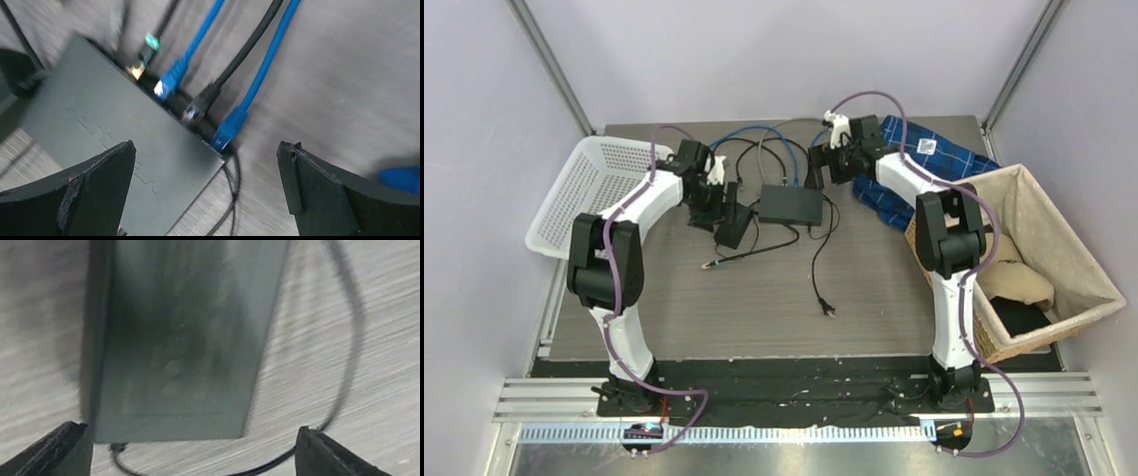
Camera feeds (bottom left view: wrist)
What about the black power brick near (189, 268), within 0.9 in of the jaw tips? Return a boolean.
false

